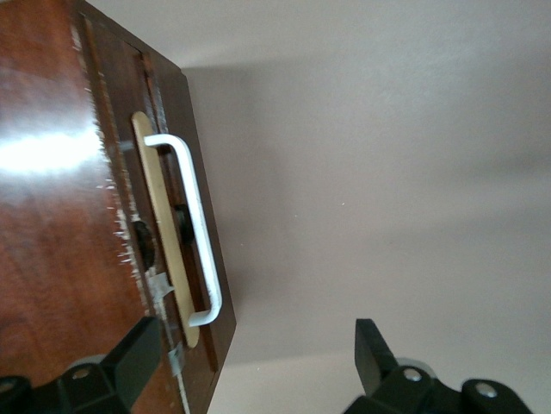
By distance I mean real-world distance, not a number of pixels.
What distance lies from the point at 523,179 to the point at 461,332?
211 mm

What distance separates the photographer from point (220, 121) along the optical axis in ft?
1.355

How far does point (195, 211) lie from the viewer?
271 millimetres

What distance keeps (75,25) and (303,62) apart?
25.4 centimetres

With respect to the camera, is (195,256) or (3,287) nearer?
(3,287)

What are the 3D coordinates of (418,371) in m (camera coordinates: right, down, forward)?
(0.044, 0.051, 0.105)

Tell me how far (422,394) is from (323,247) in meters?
0.338

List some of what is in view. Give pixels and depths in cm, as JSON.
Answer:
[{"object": "drawer", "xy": [169, 259], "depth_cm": 27.1}]

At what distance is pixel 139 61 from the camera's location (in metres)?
0.281

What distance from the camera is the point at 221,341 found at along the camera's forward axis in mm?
374

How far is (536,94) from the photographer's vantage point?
1.268ft

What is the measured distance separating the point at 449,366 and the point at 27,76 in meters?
0.549

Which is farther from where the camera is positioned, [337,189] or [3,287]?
[337,189]

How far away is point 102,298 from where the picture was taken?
233 mm

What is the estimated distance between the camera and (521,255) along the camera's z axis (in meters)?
0.420

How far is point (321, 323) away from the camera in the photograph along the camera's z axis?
0.452 m

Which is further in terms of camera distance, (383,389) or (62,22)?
(62,22)

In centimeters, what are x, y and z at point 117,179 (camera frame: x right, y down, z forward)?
(-10.7, -2.1, 22.1)
